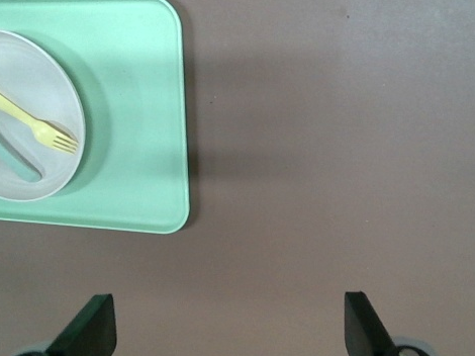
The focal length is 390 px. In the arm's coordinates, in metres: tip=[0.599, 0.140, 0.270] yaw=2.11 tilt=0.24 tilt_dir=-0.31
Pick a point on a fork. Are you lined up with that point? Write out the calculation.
Fork: pixel (50, 136)
Spot straight below the gripper: (289, 144)
Gap right in the picture ≈ -0.272 m
Gap up in the picture ≈ 0.007 m
Picture right, in the arm's axes = (cos(yaw), sin(yaw)) = (cos(2.11), sin(2.11)) = (-0.513, 0.858)
Picture up, in the arm's axes = (-sin(yaw), cos(yaw)) = (-0.858, -0.513)
Move = gap right × picture right + gap up × picture up = -0.272 × (-0.513, 0.858) + 0.007 × (-0.858, -0.513) = (0.134, -0.237) m
Target = tip + move = (0.599, 0.140) + (0.134, -0.237) = (0.733, -0.097) m
Length of the move = √(0.134² + (-0.237)²) = 0.272 m
Lined up (within 0.02 m)? 0.272 ≥ 0.02, so no
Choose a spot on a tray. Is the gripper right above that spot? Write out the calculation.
Tray: pixel (115, 43)
Spot straight below the gripper: (289, 144)
Gap right in the picture ≈ -0.187 m
Gap up in the picture ≈ 0.107 m
Picture right, in the arm's axes = (cos(yaw), sin(yaw)) = (cos(2.11), sin(2.11)) = (-0.513, 0.858)
Picture up, in the arm's axes = (-sin(yaw), cos(yaw)) = (-0.858, -0.513)
Move = gap right × picture right + gap up × picture up = -0.187 × (-0.513, 0.858) + 0.107 × (-0.858, -0.513) = (0.004, -0.215) m
Target = tip + move = (0.599, 0.140) + (0.004, -0.215) = (0.603, -0.075) m
Length of the move = √(0.004² + (-0.215)²) = 0.215 m
Lined up (within 0.02 m)? 0.215 ≥ 0.02, so no
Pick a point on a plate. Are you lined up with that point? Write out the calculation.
Plate: pixel (12, 64)
Spot straight below the gripper: (289, 144)
Gap right in the picture ≈ -0.313 m
Gap up in the picture ≈ 0.086 m
Picture right, in the arm's axes = (cos(yaw), sin(yaw)) = (cos(2.11), sin(2.11)) = (-0.513, 0.858)
Picture up, in the arm's axes = (-sin(yaw), cos(yaw)) = (-0.858, -0.513)
Move = gap right × picture right + gap up × picture up = -0.313 × (-0.513, 0.858) + 0.086 × (-0.858, -0.513) = (0.087, -0.313) m
Target = tip + move = (0.599, 0.140) + (0.087, -0.313) = (0.686, -0.173) m
Length of the move = √(0.087² + (-0.313)²) = 0.325 m
Lined up (within 0.02 m)? 0.325 ≥ 0.02, so no
